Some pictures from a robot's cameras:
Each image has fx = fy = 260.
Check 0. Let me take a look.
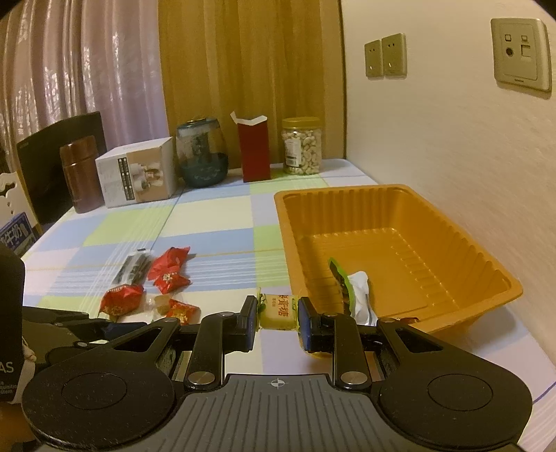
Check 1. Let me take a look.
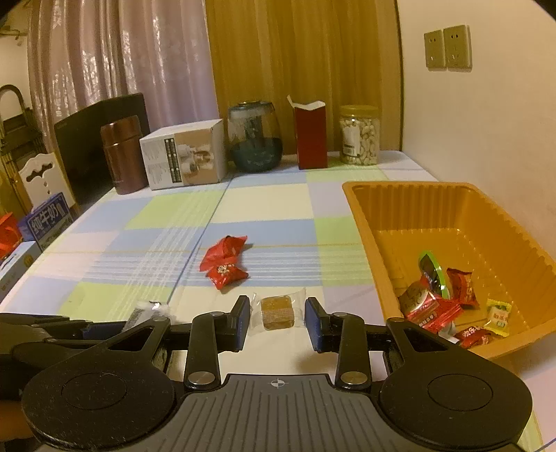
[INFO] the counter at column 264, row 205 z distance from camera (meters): 0.45
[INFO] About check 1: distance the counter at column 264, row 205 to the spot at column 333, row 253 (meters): 0.18
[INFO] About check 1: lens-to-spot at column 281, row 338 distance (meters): 0.22
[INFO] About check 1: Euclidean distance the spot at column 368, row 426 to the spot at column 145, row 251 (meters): 0.40
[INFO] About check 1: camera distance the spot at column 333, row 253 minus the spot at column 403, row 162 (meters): -0.26
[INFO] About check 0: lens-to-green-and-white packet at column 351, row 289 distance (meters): 0.24
